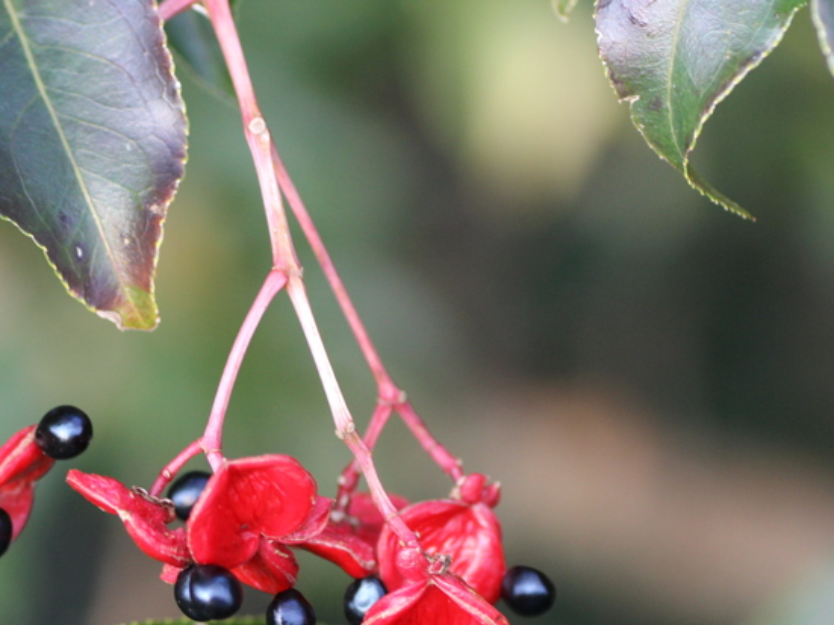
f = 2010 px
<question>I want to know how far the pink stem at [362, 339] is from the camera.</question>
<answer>Roughly 20.9 cm</answer>
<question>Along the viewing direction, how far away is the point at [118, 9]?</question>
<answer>Roughly 18.4 cm</answer>
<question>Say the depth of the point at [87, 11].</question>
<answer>Roughly 18.6 cm</answer>
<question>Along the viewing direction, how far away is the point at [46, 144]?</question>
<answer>Roughly 18.4 cm</answer>
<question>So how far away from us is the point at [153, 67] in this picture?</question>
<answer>Roughly 18.3 cm</answer>
